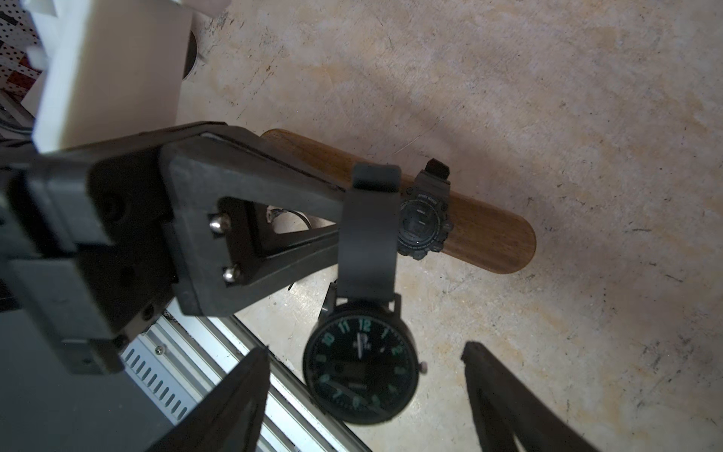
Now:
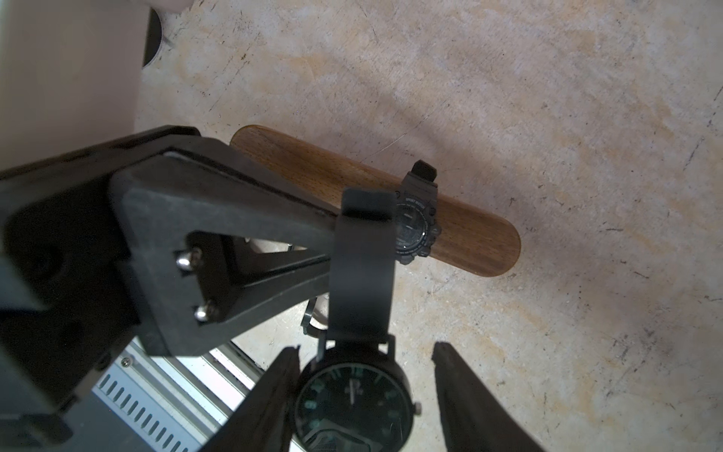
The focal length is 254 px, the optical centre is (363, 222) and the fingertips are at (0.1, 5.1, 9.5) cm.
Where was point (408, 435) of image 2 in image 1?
[412, 394]
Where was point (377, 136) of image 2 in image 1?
[392, 138]
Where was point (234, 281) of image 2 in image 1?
[257, 254]
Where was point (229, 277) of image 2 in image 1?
[253, 249]
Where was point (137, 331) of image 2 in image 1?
[175, 289]
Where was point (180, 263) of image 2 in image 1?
[213, 225]
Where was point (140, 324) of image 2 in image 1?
[178, 282]
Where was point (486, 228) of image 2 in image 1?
[500, 224]
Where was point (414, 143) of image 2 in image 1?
[428, 144]
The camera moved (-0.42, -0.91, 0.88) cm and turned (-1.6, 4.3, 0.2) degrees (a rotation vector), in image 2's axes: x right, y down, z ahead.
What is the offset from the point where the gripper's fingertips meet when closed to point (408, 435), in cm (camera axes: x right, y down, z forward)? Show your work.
Same point in image 1: (412, 394)
Lens distortion: small
Without the rotation = (412, 394) rotated by (1.6, -4.3, -0.2) degrees = (392, 382)
Disparity in y = 382 − 435 = -53 px
Pixels from centre = 382 − 222 = 160 px
Depth = (focal length × move down − pixels from centre × move ahead) / disparity = (254 × (-0.91) − 160 × 0.88) / (-53) = (-231.14 − 140.8) / (-53) = -371.94 / (-53) = 7.0 cm
Right of the camera ≈ 1.2 cm
Down from the camera ≈ 5.5 cm
From the fingertips = (right, down, depth) − fingertips = (1.2, 5.5, 7.0) − (0.1, 5.1, 9.5) = (1.1, 0.4, -2.5) cm
Between the fingers? yes
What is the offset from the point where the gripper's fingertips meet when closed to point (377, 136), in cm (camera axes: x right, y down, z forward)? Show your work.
Same point in image 1: (392, 138)
Lens distortion: small
Without the rotation = (392, 138) rotated by (1.6, -4.3, -0.2) degrees = (373, 130)
Disparity in y = 130 − 136 = -6 px, too small to triangulate
Estimated depth ≈ 29.6 cm
Right of the camera ≈ 1.6 cm
Down from the camera ≈ -9.3 cm
From the fingertips = (right, down, depth) − fingertips = (1.6, -9.3, 29.6) − (0.1, 5.1, 9.5) = (1.5, -14.4, 20.1) cm
Between the fingers? no
